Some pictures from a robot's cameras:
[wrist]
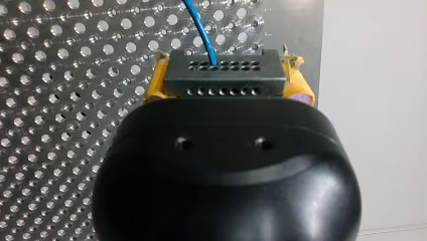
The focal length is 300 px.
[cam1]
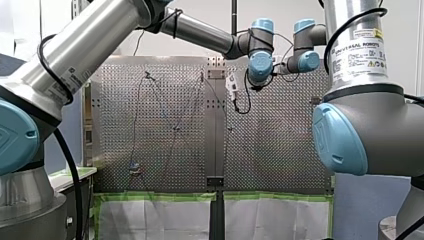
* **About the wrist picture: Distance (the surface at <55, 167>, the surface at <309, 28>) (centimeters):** 28.9
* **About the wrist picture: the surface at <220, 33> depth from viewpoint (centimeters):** 27.3
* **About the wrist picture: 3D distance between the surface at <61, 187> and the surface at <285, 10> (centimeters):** 29.2
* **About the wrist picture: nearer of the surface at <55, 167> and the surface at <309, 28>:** surface at <309, 28>
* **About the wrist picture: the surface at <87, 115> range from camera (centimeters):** 29.7
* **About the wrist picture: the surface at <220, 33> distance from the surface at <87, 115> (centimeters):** 15.0
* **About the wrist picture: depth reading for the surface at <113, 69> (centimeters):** 28.2
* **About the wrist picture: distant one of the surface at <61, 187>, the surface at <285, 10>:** surface at <61, 187>
